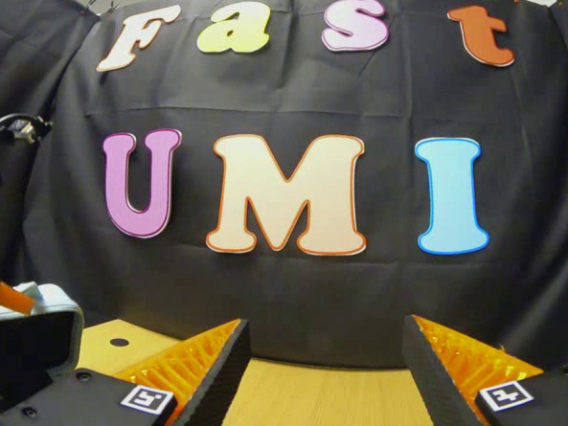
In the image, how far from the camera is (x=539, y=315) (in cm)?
61.7

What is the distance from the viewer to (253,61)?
783 mm

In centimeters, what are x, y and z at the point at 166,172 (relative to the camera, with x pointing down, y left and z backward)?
(-10.8, 30.0, -73.4)

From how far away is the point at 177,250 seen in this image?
75.3 centimetres

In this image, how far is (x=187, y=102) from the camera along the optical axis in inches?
30.65

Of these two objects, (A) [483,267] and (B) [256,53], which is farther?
(B) [256,53]

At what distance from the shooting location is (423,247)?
25.96 inches

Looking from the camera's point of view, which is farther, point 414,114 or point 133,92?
point 133,92

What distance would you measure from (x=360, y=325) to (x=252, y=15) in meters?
1.077

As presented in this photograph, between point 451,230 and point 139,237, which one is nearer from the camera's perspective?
point 451,230

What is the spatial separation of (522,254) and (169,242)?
90.8cm

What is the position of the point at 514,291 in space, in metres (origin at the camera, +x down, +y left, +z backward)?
(0.254, -0.590, -0.620)

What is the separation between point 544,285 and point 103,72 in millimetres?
1617

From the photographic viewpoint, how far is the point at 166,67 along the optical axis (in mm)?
818

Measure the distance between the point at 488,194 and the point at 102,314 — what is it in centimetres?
118.9

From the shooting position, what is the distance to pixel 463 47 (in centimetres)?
67.2

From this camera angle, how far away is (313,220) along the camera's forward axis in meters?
0.712

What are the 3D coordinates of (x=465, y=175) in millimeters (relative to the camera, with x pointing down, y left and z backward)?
(-97, -440, -651)

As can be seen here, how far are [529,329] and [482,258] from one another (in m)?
0.350

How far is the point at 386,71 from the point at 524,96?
0.425m

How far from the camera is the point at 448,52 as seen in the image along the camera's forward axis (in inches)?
26.89
